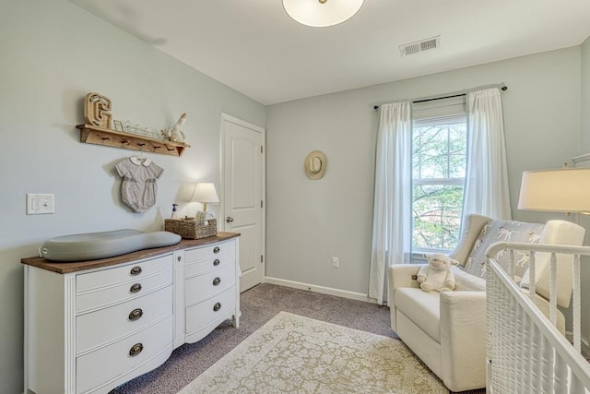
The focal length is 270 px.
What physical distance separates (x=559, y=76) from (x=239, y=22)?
2638 millimetres

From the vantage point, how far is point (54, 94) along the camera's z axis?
5.33ft

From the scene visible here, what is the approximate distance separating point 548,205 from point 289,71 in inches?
89.0

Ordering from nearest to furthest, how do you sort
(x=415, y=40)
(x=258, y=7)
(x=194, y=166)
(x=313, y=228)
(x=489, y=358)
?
(x=489, y=358), (x=258, y=7), (x=415, y=40), (x=194, y=166), (x=313, y=228)

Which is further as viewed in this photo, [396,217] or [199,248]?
[396,217]

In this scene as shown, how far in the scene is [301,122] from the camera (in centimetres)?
339

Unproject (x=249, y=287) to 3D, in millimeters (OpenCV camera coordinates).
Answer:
(-570, 1129, 3354)

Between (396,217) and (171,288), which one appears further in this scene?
(396,217)

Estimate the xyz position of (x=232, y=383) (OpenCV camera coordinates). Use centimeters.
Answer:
(-39, 116, 167)

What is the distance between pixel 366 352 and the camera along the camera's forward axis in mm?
1993

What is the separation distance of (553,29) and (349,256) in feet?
8.44

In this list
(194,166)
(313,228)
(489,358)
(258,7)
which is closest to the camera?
(489,358)

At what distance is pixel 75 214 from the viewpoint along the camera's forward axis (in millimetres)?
1716

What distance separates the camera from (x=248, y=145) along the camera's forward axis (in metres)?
3.31

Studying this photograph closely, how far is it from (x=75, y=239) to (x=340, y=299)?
8.29 ft

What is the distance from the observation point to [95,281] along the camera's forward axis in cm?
140

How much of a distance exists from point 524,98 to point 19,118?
367cm

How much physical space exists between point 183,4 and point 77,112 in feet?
3.19

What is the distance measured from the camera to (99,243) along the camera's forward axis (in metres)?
1.44

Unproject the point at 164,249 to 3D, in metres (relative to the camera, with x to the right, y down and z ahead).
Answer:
(-0.85, 0.34, 1.75)

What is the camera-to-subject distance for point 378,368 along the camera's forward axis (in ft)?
5.93

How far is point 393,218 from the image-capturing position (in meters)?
2.78
